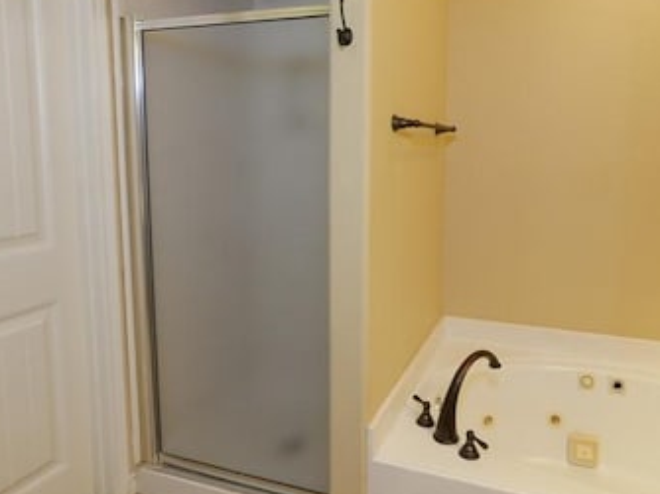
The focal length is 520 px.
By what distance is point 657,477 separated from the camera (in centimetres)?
187

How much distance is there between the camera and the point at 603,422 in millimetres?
1977

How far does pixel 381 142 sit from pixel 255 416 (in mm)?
1175

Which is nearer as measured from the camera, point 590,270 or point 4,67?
point 4,67

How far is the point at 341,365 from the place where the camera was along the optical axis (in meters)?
1.48

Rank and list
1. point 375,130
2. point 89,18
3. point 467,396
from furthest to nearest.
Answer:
1. point 467,396
2. point 89,18
3. point 375,130

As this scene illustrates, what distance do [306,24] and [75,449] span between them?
5.34 feet

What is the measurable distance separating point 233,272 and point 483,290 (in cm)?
107

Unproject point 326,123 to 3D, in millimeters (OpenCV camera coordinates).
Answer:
(-8, -410, 1667)

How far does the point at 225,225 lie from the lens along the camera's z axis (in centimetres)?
195

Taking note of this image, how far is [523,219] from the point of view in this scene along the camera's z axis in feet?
6.99

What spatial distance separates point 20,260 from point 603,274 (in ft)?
6.80

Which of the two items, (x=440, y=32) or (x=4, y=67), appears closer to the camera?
(x=4, y=67)

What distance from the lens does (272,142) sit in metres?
1.79

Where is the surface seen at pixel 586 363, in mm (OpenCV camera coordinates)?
(1035, 458, 2080)

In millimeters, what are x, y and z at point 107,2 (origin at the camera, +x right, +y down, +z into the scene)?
(-731, -815, 1699)

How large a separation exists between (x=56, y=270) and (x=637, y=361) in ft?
7.06

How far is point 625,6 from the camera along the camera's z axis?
1819 millimetres

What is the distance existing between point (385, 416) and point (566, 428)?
859mm

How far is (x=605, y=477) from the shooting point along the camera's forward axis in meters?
1.92

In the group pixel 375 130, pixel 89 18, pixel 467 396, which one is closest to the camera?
pixel 375 130

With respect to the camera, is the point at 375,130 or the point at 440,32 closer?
the point at 375,130

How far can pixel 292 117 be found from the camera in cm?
173
